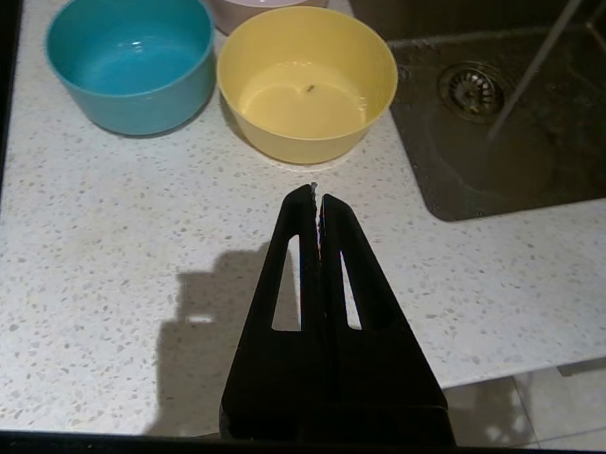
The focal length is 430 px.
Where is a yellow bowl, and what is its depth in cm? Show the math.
Location: (307, 83)
Edges: (249, 140), (354, 19)
Size in the image = √((354 − 249)² + (140 − 19)²) = 160 px
Real size ≈ 11.8 cm
Depth = focal length × real size / size in the image = 430 × 11.8 / 160 = 31.7 cm
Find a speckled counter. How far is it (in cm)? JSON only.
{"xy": [111, 242], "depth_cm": 28.8}
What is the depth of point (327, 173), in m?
0.315
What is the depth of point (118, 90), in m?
0.331
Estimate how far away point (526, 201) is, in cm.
30.6
